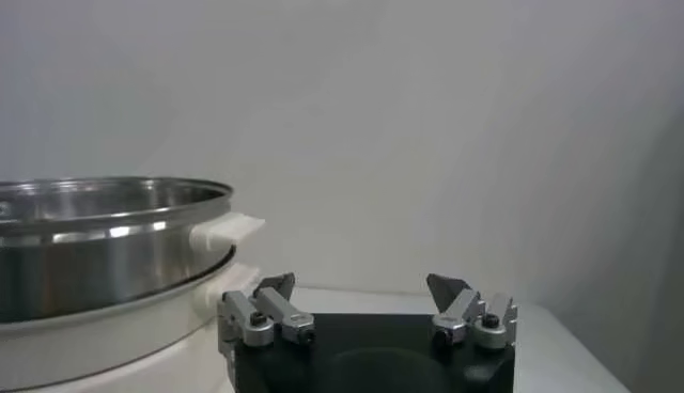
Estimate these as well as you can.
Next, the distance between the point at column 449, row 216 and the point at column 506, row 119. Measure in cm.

Roughly 18.6 cm.

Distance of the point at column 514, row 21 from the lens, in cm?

I'd estimate 54.6 cm.

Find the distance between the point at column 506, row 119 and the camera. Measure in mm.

I'd estimate 574 mm.

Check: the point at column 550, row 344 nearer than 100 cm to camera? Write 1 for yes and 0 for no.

1

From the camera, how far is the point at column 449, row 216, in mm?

About 612 mm from the camera.

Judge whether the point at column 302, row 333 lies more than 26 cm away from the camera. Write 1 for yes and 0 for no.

0

